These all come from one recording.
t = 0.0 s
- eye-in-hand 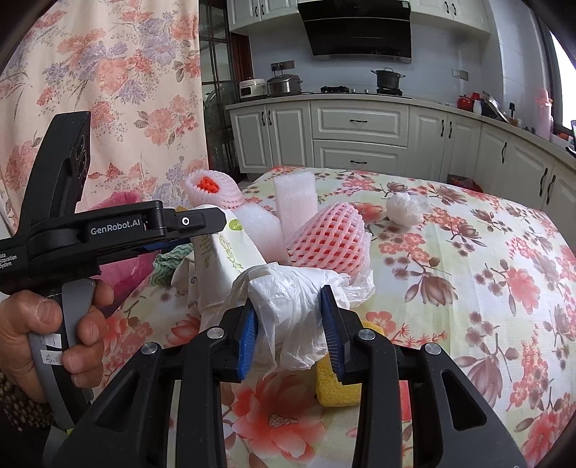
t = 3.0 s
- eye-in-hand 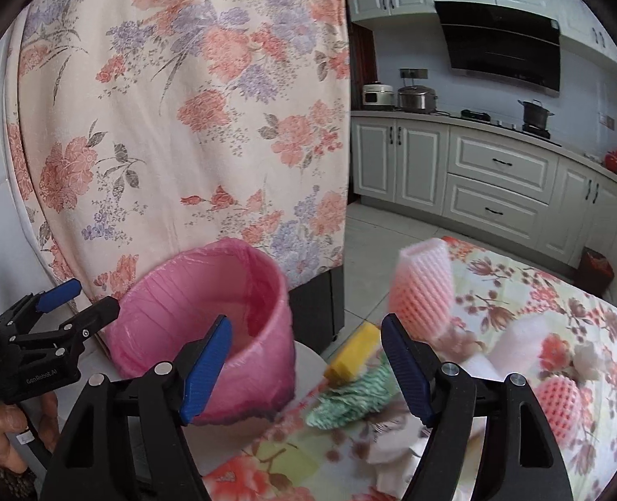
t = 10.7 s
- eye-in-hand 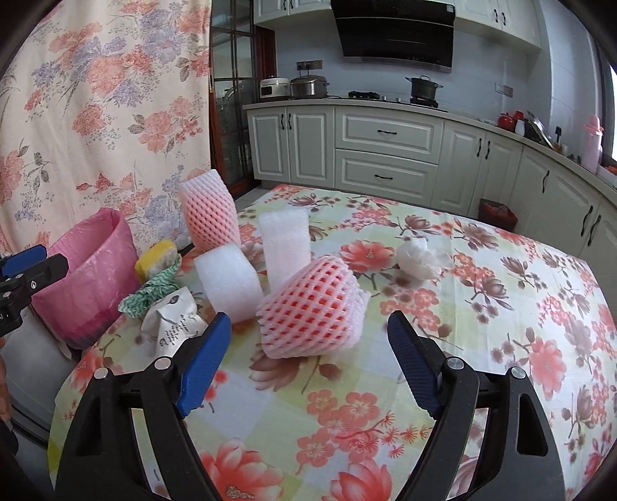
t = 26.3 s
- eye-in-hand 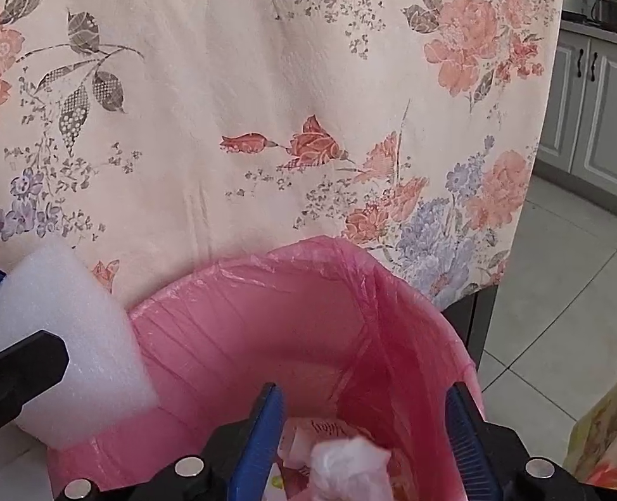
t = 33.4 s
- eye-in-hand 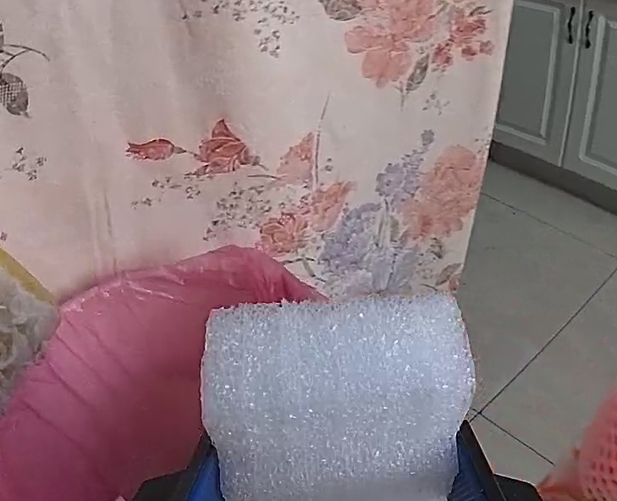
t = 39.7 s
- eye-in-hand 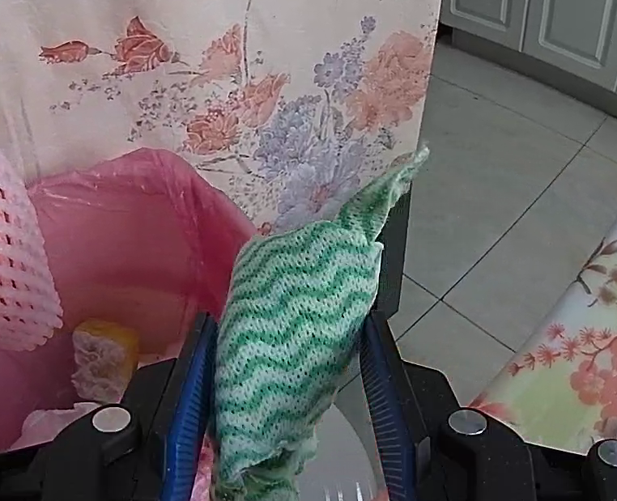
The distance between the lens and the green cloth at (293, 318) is 11 cm.
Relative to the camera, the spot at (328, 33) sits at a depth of 43 cm.
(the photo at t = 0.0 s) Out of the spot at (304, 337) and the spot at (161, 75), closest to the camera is the spot at (304, 337).
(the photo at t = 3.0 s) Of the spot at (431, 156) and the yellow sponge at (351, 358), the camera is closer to the yellow sponge at (351, 358).
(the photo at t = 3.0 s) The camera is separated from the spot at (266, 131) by 43 cm.
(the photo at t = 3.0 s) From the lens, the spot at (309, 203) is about 58 cm away.
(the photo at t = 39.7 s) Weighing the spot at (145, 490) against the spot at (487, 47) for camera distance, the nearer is the spot at (145, 490).
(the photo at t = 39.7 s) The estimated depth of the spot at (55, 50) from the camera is 28 cm.
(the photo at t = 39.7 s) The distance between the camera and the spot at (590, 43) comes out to 134 cm.
